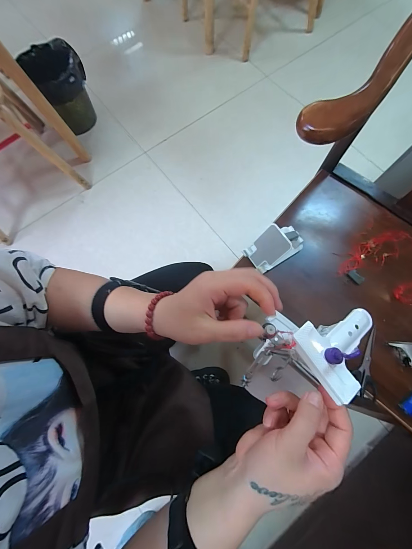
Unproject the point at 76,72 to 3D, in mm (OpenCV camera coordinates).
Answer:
(-552, -866, 998)

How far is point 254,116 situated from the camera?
1173mm

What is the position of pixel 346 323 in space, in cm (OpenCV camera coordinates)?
(15.6, 5.5, 25.9)

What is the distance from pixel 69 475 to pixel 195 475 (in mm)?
137

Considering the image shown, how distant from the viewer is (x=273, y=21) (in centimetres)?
144.4

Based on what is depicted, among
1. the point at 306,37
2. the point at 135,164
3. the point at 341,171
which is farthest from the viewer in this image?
the point at 306,37

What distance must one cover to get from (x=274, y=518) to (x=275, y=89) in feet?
5.91

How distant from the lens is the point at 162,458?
1.309ft

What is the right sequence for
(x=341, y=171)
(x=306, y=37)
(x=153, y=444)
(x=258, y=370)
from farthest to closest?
1. (x=306, y=37)
2. (x=258, y=370)
3. (x=341, y=171)
4. (x=153, y=444)

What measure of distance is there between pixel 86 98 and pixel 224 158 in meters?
0.69

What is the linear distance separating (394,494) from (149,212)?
115.9 cm

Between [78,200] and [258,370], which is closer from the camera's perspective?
[258,370]

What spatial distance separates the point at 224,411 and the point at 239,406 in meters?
0.03

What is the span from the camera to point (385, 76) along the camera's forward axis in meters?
0.31

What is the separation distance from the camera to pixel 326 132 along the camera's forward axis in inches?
13.26

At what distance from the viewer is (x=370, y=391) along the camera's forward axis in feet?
1.43

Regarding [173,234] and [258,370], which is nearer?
[258,370]

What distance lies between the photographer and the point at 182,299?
0.25m

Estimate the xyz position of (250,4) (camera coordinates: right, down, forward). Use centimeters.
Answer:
(25.8, -158.2, 136.3)

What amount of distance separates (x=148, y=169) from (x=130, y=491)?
3.728ft

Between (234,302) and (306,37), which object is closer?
(234,302)

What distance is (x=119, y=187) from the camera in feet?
3.56

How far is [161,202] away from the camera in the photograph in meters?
1.05
